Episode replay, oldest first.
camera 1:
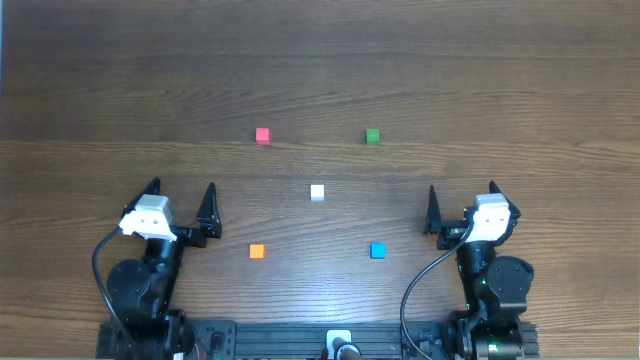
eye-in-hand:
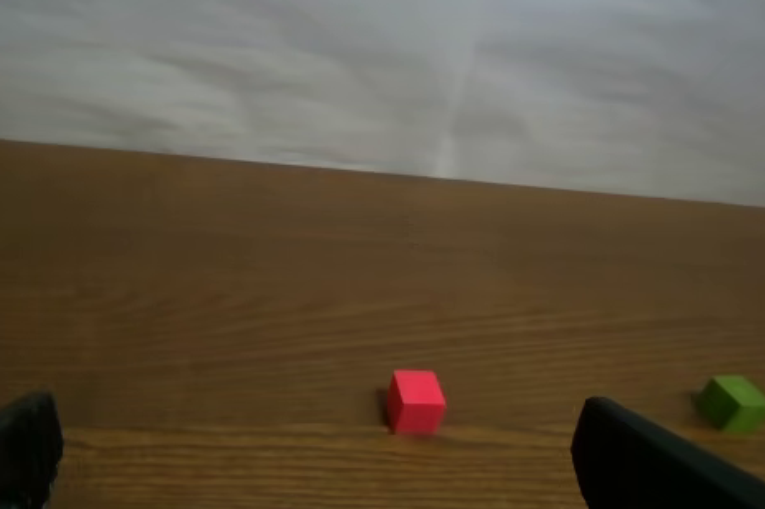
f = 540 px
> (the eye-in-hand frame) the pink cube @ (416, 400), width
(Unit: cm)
3.5
